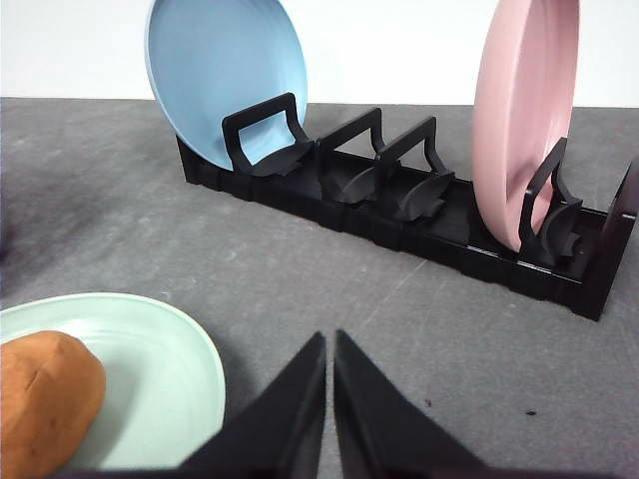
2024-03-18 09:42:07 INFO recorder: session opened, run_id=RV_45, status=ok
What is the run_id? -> The run_id is RV_45.
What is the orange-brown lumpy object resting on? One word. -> Plate
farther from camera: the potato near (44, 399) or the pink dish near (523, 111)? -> In this photo, of the potato near (44, 399) and the pink dish near (523, 111), the more distant one is the pink dish.
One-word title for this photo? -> Dishes
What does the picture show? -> A black rack holds a blue plate and a pink plate on a dark grey surface, with a pale green plate carrying an orange-brown lumpy object in the foreground.
